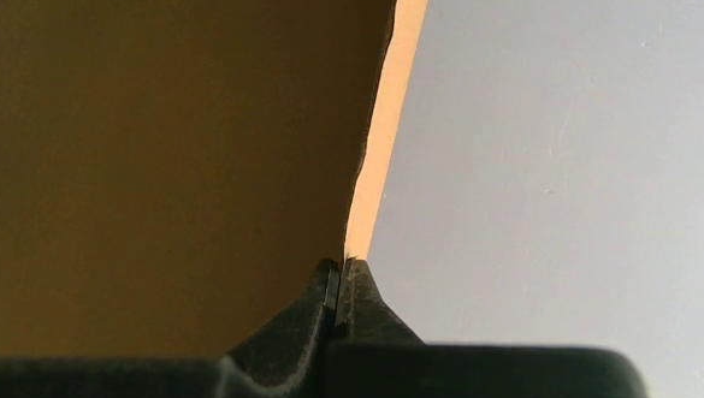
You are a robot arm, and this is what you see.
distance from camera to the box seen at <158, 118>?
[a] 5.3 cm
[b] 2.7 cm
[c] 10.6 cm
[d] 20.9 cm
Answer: d
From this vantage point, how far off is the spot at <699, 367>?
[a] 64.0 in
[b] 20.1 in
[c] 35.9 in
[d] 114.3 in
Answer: b
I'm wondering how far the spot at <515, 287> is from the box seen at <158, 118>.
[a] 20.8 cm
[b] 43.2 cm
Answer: b
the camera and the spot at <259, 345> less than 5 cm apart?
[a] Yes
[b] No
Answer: b
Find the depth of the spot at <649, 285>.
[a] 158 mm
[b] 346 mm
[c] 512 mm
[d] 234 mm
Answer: c
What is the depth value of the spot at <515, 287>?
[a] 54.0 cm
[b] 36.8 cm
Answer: a
